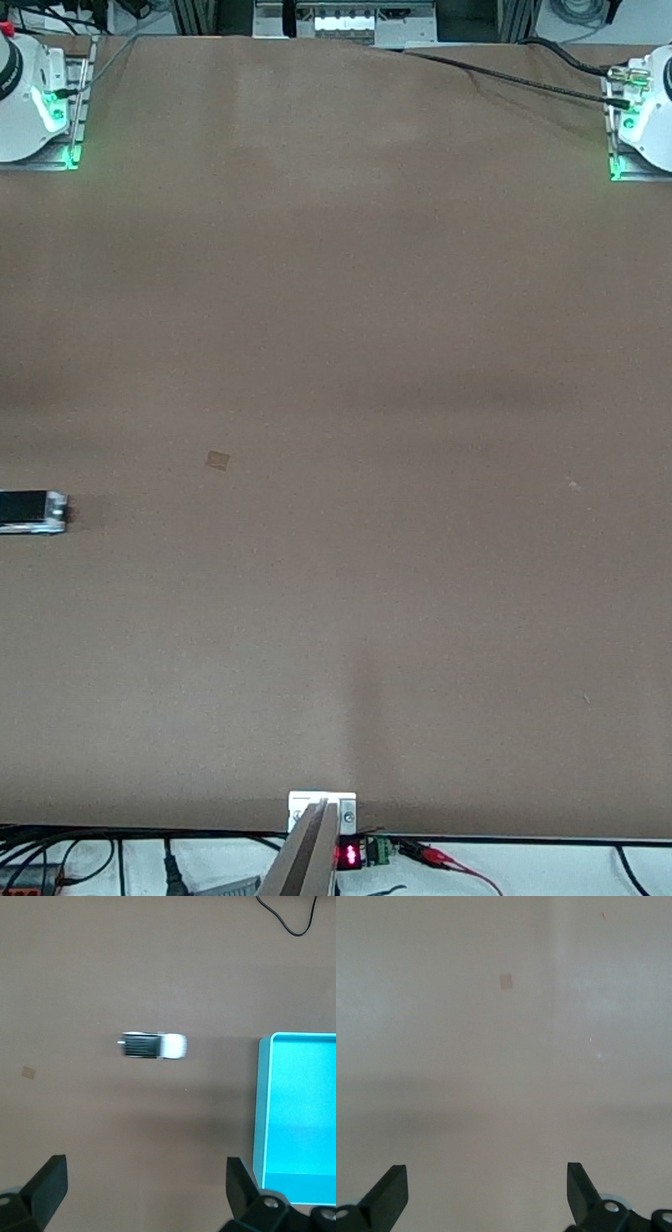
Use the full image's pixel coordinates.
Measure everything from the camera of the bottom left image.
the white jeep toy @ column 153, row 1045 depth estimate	54.6 centimetres
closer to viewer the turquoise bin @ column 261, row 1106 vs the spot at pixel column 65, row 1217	The turquoise bin @ column 261, row 1106
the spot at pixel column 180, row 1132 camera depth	60.2 centimetres
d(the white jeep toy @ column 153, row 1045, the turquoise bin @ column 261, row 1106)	24.7 centimetres
